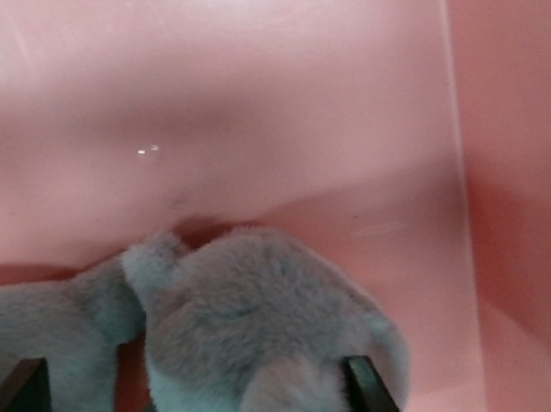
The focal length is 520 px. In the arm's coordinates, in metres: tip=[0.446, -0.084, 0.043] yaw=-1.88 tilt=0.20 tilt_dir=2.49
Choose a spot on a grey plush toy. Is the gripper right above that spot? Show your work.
Grey plush toy: pixel (254, 373)
Spot straight below the gripper: (196, 368)
Offset right in the picture: about 0.019 m
Offset up in the picture: about 0.014 m
Picture right, in the arm's axes = (cos(yaw), sin(yaw)) = (cos(-1.88), sin(-1.88)) = (-0.304, -0.953)
Picture up, in the arm's axes = (-sin(yaw), cos(yaw)) = (0.953, -0.304)
Move = offset right * picture right + offset up * picture up = 0.019 * (-0.304, -0.953) + 0.014 * (0.953, -0.304) = (0.008, -0.022) m
Goal = tip + move = (0.446, -0.084) + (0.008, -0.022) = (0.454, -0.106) m
Length of the move = sqrt(0.008^2 + (-0.022)^2) = 0.023 m
Lined up (within 0.02 m)? 0.023 >= 0.02, so no
